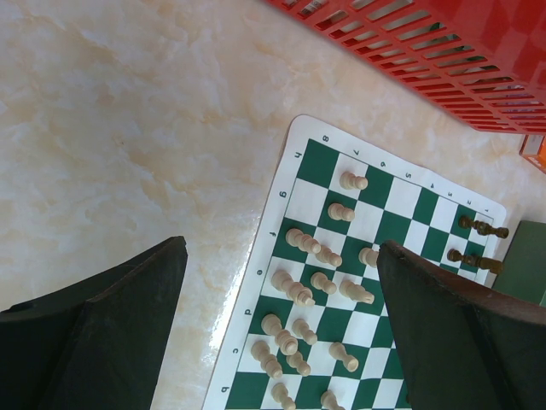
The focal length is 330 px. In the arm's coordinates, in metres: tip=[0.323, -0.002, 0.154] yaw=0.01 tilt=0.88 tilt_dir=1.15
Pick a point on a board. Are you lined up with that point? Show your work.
Board: pixel (317, 162)
Going straight down, the gripper lands at: (206, 214)
Offset right in the image ≈ 0.103 m
Offset up in the image ≈ 0.043 m
Image right, in the arm's axes = (cos(yaw), sin(yaw)) = (cos(0.01), sin(0.01)) = (1.000, 0.010)
Image up, in the arm's axes = (-sin(yaw), cos(yaw)) = (-0.010, 1.000)
Move = offset right · image right + offset up · image up = 0.103 · (1.000, 0.010) + 0.043 · (-0.010, 1.000) = (0.103, 0.044) m
Goal = tip + move = (0.323, -0.002) + (0.103, 0.044) = (0.426, 0.042) m
Length of the move = √(0.103² + 0.044²) = 0.112 m
Lined up (within 0.02 m)? 0.112 ≥ 0.02, so no
